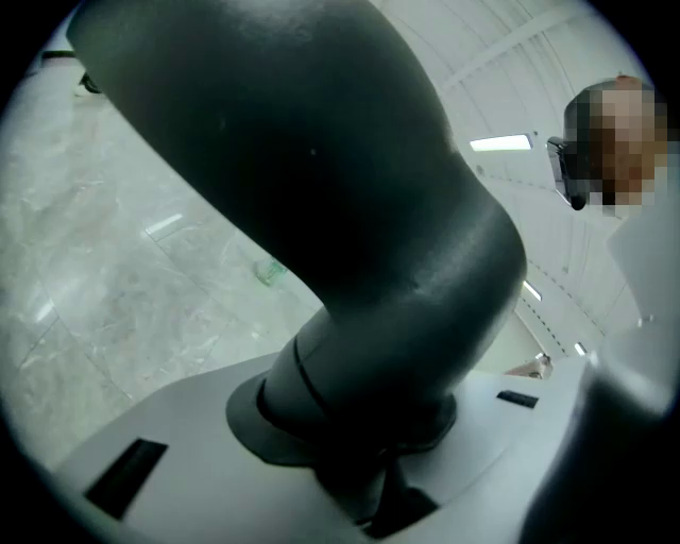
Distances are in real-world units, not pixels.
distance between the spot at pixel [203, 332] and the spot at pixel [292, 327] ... 15.2 inches
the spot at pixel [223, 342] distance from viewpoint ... 17.7 inches
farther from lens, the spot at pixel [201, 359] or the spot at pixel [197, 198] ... The spot at pixel [197, 198]
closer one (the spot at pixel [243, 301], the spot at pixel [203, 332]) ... The spot at pixel [203, 332]
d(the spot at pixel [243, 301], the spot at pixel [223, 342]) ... 7.5 inches
